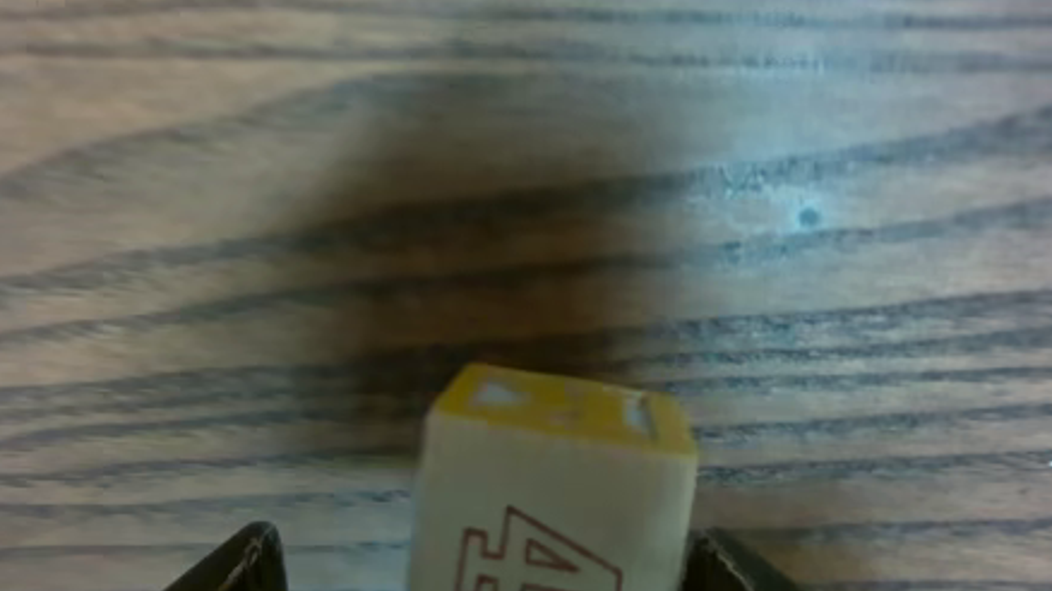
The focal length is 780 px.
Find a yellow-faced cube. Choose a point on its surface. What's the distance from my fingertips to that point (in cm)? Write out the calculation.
Where the fingertips would meet: pixel (479, 569), depth ≈ 9.5 cm
Yellow-faced cube: pixel (560, 455), depth ≈ 8.6 cm
Forward = object depth - fingertip depth = 8.6 - 9.5 = -0.9 cm
Right of the fingertips ≈ 0.9 cm
Down from the fingertips ≈ -1.6 cm
Straight-line distance = sqrt(forward^2 + right^2 + down^2) = sqrt((-0.9)^2 + 0.9^2 + (-1.6)^2) = 2.0 cm
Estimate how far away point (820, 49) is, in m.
0.106
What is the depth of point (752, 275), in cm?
10.9
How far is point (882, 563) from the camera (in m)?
0.110
